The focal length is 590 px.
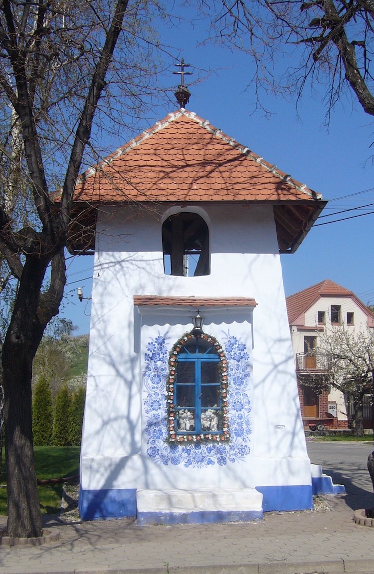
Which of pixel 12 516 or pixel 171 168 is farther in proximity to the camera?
pixel 171 168

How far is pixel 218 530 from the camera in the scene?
791cm

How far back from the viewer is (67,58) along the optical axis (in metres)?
7.91

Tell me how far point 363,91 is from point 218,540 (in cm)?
634

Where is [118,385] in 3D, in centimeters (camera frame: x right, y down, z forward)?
(-106, 154, 930)

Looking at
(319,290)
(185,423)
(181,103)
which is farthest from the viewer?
(319,290)

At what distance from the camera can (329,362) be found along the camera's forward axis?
115 feet

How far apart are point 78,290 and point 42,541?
316 inches

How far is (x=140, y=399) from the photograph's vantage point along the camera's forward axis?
30.1ft

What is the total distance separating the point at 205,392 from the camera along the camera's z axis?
9.45m

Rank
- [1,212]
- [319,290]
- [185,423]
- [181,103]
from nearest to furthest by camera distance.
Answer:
[1,212], [185,423], [181,103], [319,290]

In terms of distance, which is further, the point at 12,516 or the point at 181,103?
the point at 181,103

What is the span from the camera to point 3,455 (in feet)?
66.5

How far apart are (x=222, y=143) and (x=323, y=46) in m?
2.55

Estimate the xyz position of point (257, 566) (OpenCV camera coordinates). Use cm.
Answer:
(74, 294, 626)

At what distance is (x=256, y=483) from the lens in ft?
30.0

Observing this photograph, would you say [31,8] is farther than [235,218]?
No

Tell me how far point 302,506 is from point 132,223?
523cm

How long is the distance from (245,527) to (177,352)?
2.69 meters

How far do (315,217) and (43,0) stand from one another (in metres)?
5.31

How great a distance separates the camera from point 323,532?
7730 millimetres

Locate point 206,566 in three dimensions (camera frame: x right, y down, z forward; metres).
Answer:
(0.20, 2.92, 6.23)

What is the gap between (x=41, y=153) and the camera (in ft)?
25.9
